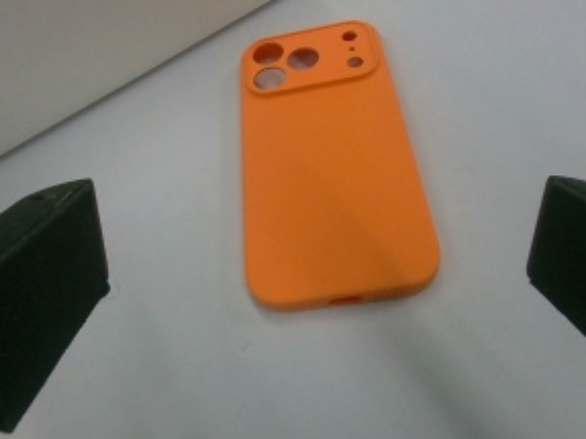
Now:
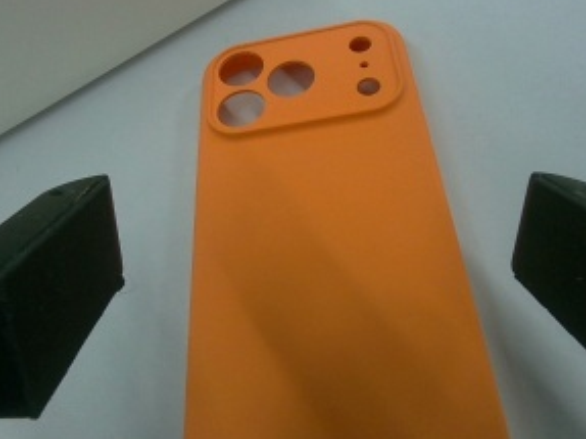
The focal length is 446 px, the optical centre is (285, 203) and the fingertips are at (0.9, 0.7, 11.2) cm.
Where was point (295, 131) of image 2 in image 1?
[306, 91]
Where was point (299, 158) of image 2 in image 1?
[310, 107]
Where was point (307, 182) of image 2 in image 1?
[316, 121]
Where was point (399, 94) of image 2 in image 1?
[375, 66]
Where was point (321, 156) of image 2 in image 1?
[324, 105]
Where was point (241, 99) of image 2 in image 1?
[269, 73]
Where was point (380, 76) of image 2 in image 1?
[363, 55]
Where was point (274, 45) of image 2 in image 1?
[290, 38]
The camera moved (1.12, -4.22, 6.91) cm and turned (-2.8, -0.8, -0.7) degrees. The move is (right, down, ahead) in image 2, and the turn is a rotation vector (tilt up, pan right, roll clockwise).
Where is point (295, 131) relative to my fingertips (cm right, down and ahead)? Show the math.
Same point in image 1: (306, 91)
Lens distortion: small
Without the rotation = (306, 91) rotated by (2.8, 0.8, 0.7) degrees = (314, 68)
Shift in y = 68 - 131 = -63 px
Pixels from centre = 68 - 203 = -135 px
Depth = (focal length × move down - pixels from centre × move ahead) / shift = (446 × (-4.22) - (-135) × 6.91) / (-63) = (-1882.12 - (-932.85)) / (-63) = -949.27 / (-63) = 15.1 cm
Right of the camera = (x - centre x) × depth / focal length = (295 - 285) × 15.1 / 446 = 0.3 cm
Down from the camera = (y - centre y) × depth / focal length = (131 - 203) × 15.1 / 446 = -2.4 cm
From the fingertips = (right, down, depth) - fingertips = (0.3, -2.4, 15.1) - (0.9, 0.7, 11.2) = (-0.6, -3.1, 3.9) cm
Between the fingers? no
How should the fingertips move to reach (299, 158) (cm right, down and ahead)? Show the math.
Same point in image 1: (310, 107)
Lens distortion: small
Without the rotation = (310, 107) rotated by (2.8, 0.8, 0.7) degrees = (318, 84)
Shift in y = 84 - 158 = -74 px
Pixels from centre = 84 - 203 = -119 px
Depth = (focal length × move down - pixels from centre × move ahead) / shift = (446 × (-4.22) - (-119) × 6.91) / (-74) = (-1882.12 - (-822.29)) / (-74) = -1059.83 / (-74) = 14.3 cm
Right of the camera = (x - centre x) × depth / focal length = (299 - 285) × 14.3 / 446 = 0.4 cm
Down from the camera = (y - centre y) × depth / focal length = (158 - 203) × 14.3 / 446 = -1.4 cm
From the fingertips = (right, down, depth) - fingertips = (0.4, -1.4, 14.3) - (0.9, 0.7, 11.2) = (-0.5, -2.1, 3.1) cm
Between the fingers? no
